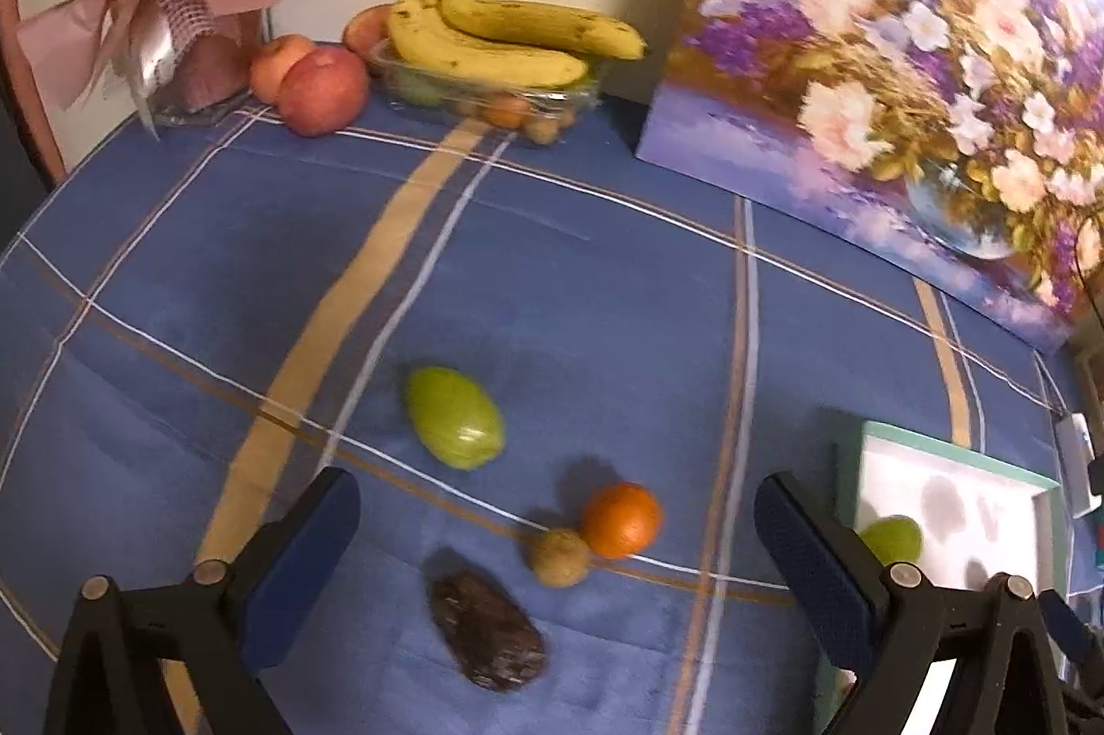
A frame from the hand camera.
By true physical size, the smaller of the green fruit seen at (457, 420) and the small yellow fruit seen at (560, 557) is the small yellow fruit.
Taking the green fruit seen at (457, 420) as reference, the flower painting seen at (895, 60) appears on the right side in the photo.
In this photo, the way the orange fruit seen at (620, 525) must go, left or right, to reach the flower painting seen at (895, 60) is right.
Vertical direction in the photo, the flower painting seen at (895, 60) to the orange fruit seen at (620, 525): down.
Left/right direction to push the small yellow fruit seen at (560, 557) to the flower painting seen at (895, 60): right.
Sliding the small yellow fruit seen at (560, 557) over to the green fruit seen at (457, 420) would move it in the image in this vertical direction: up.
